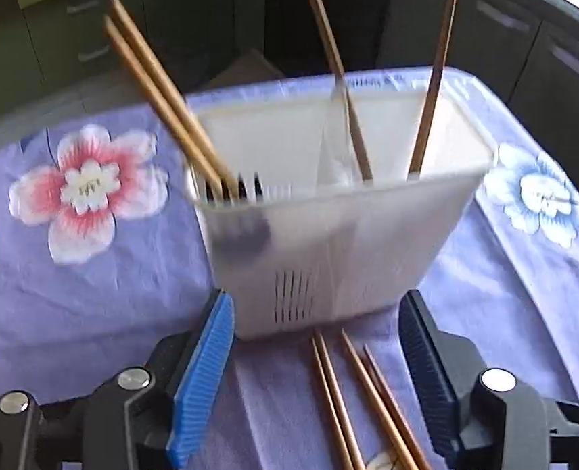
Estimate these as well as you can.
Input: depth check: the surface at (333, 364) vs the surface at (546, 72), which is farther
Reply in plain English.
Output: I think the surface at (546, 72).
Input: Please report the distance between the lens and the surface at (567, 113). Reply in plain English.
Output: 62.8 centimetres.
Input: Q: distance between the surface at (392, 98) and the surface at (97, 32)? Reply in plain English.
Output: ~156.3 centimetres
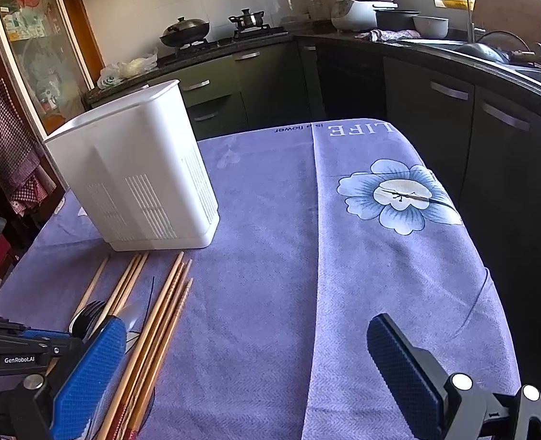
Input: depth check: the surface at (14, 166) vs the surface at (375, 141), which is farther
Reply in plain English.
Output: I think the surface at (14, 166).
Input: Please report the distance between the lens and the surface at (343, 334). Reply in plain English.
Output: 19.2 centimetres.
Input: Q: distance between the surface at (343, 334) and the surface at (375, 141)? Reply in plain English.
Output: ~30.2 centimetres
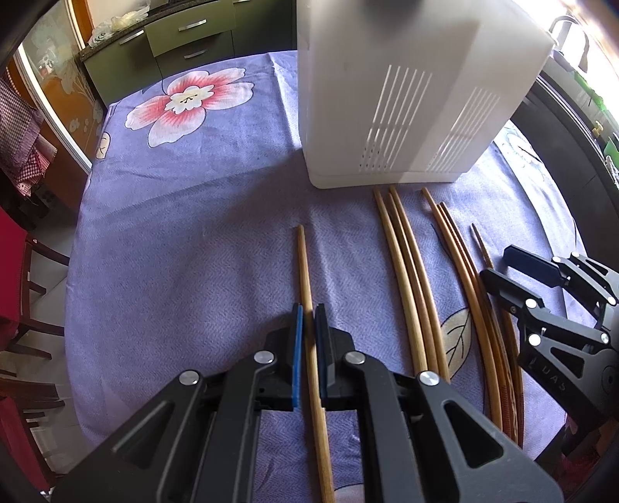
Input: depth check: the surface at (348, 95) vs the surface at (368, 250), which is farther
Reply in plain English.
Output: I think the surface at (368, 250).
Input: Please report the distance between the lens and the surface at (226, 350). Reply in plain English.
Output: 11.9 centimetres.
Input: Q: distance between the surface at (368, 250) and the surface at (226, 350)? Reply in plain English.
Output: ~10.2 centimetres
